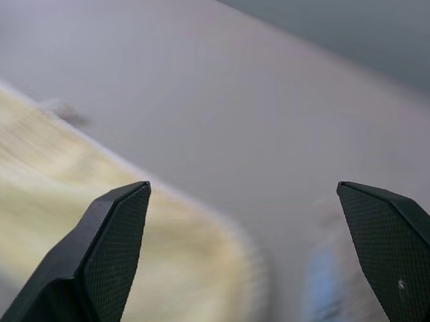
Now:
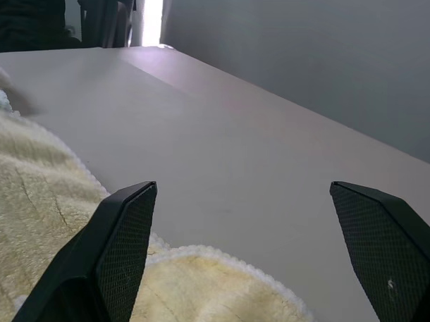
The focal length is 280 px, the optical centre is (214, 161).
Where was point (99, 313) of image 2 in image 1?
on the gripper
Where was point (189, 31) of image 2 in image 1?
out of view
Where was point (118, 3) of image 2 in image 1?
out of view
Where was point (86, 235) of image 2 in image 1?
on the gripper
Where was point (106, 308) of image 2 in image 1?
on the gripper
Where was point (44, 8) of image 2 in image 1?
out of view
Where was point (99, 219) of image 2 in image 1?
on the gripper
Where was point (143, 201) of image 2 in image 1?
on the gripper
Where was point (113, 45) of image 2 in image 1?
out of view
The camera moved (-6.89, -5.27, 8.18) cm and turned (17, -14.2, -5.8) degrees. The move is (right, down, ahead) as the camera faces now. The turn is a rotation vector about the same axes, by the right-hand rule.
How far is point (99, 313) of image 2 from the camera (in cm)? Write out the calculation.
Same point in image 1: it moves with the camera, so can't triangulate
Depth ≈ 5.9 cm
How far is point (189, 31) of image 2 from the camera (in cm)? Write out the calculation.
Same point in image 1: out of view, so can't triangulate
Depth ≈ 91.4 cm
